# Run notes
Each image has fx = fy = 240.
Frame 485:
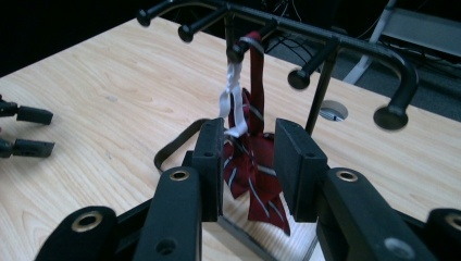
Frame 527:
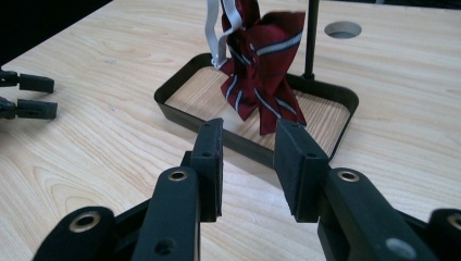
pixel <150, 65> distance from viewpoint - 37 centimetres.
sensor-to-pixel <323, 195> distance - 7 centimetres.
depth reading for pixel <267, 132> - 22 centimetres.
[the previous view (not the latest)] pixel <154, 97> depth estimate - 41 centimetres.
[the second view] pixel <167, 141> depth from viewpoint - 26 centimetres.
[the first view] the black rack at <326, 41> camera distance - 15 centimetres.
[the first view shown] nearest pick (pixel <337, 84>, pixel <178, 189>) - Pixel <178, 189>.
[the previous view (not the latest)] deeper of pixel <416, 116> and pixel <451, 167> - Pixel <416, 116>.
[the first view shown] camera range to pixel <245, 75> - 44 centimetres.
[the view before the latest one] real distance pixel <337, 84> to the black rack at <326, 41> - 29 centimetres.
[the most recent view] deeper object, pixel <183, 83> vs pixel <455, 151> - Pixel <183, 83>.
